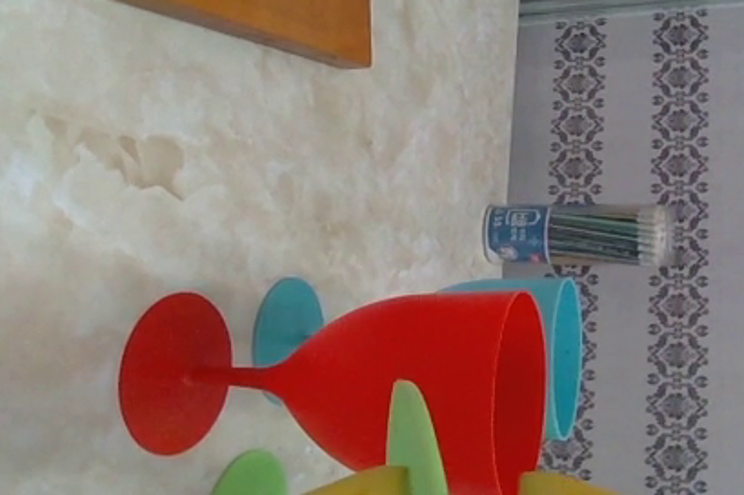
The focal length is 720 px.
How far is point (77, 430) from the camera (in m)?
0.279
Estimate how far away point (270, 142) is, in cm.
40.6
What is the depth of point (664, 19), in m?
0.949
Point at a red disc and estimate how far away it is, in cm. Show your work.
Position in the image: (179, 337)
Endpoints: (164, 453), (184, 294)
Size in the image = sqrt((184 - 164)^2 + (453 - 294)^2) = 160 px
Physical size ≈ 7.3 cm
Depth = focal length * physical size / size in the image = 720 * 7.3 / 160 = 32.9 cm
